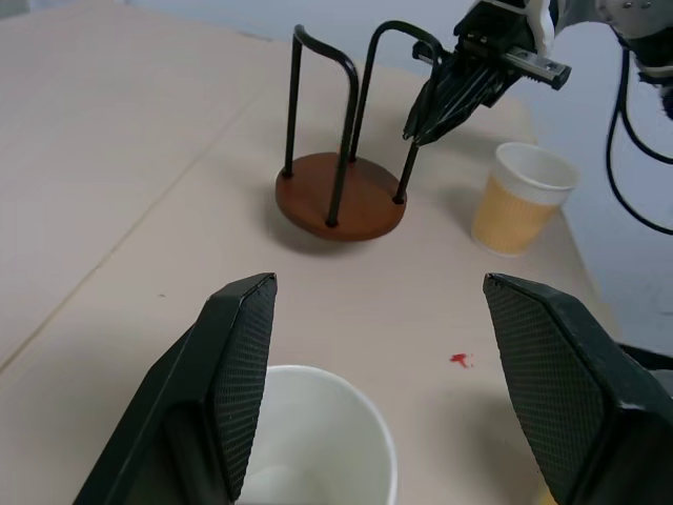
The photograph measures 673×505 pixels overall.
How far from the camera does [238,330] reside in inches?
2.85

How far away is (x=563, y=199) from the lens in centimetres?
33.8

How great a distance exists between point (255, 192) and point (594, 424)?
0.35 metres

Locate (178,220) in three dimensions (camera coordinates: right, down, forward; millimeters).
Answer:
(-132, -29, 342)

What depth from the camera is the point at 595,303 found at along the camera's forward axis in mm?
357

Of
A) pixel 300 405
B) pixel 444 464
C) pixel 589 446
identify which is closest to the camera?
pixel 589 446

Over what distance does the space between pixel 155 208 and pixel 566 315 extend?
33.9 centimetres

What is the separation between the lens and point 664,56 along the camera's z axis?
312mm

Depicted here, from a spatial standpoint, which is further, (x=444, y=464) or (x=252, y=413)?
(x=444, y=464)

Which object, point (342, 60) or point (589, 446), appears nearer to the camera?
point (589, 446)

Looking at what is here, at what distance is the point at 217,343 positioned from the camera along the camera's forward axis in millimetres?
68

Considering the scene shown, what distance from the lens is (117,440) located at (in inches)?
2.28

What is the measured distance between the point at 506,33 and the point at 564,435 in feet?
0.92

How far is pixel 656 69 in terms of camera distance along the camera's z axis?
324 millimetres

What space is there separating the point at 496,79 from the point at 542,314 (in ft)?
0.85

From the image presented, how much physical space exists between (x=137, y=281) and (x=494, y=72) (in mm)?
290

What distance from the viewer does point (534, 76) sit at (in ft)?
0.91

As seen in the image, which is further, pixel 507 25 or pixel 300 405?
pixel 507 25

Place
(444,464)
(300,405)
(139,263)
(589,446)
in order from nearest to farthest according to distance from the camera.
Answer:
(589,446), (300,405), (444,464), (139,263)

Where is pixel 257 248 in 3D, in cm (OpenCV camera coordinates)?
(-6.4, -0.5, 33.2)

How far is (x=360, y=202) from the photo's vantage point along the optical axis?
1.057ft

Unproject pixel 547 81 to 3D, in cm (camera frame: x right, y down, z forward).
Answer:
(14.2, -11.8, 27.6)

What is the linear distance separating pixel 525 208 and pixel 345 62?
19.1cm
